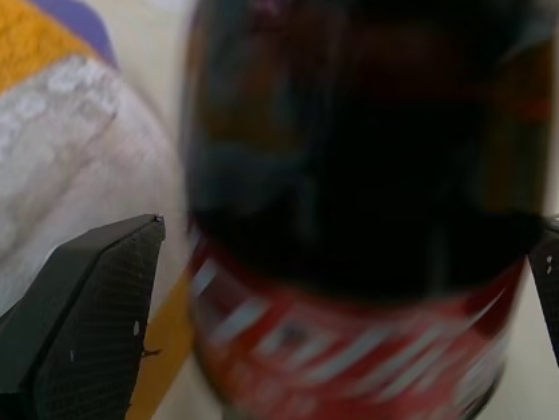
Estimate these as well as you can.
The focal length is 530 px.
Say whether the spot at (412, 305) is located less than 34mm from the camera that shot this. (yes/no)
no

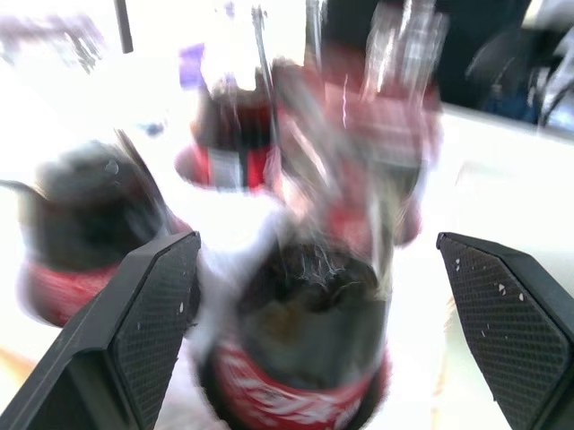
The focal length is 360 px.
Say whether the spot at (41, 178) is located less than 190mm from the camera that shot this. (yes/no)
yes

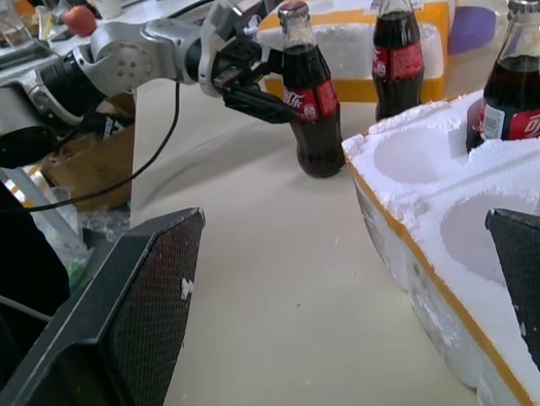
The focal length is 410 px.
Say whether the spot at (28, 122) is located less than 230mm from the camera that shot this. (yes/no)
no

